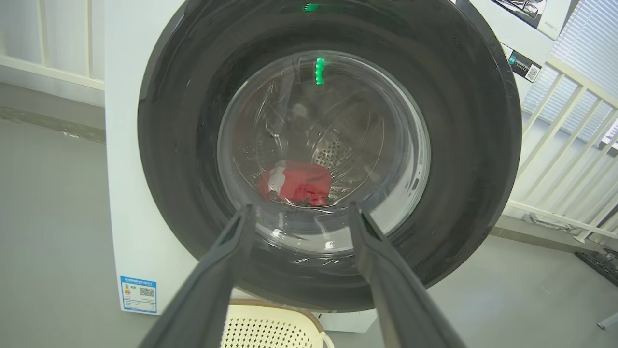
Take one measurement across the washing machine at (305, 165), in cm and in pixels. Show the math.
Actual size ≈ 53.9 cm
Opposite edges: (108, 165), (517, 165)
Size in the image = 517 - 108 = 409 px
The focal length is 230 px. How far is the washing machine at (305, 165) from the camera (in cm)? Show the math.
Depth = focal length · actual size / size in the image = 230 · 53.9 / 409 = 30.3 cm
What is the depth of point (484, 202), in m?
0.293
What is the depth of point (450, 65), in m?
0.261
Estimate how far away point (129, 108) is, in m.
0.297
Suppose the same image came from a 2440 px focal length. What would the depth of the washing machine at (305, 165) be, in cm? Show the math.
Depth = focal length · actual size / size in the image = 2440 · 53.9 / 409 = 321.6 cm
